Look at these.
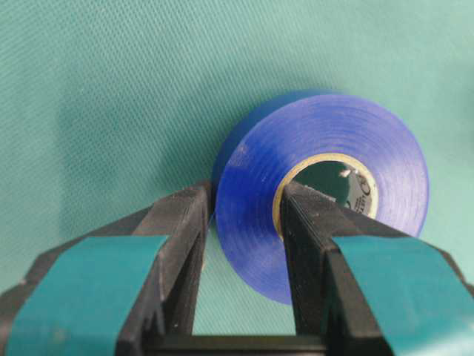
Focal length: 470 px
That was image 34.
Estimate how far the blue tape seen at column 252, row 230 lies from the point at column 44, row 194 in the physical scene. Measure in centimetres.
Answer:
7.4
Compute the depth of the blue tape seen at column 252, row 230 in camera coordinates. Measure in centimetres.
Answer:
15.0
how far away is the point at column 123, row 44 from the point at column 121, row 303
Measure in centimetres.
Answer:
10.6
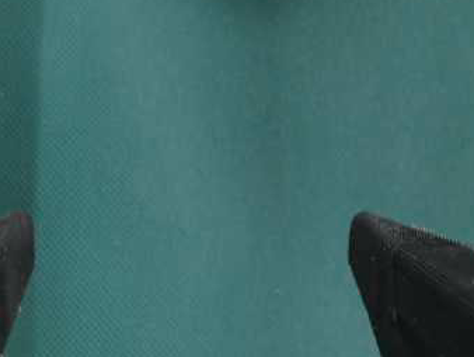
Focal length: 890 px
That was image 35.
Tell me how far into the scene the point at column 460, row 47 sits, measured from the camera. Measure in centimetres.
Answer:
25.8
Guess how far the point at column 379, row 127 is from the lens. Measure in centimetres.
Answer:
25.5
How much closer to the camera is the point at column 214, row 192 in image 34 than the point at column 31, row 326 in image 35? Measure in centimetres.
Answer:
8.7
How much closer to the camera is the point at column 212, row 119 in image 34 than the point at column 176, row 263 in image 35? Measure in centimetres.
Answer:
7.2
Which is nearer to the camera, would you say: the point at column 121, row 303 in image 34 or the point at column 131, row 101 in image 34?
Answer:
point at column 121, row 303 in image 34
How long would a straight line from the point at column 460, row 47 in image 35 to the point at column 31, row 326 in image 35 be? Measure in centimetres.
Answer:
14.3
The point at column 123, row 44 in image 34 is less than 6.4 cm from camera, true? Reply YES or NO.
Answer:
NO
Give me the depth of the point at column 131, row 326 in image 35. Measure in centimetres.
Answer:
24.3
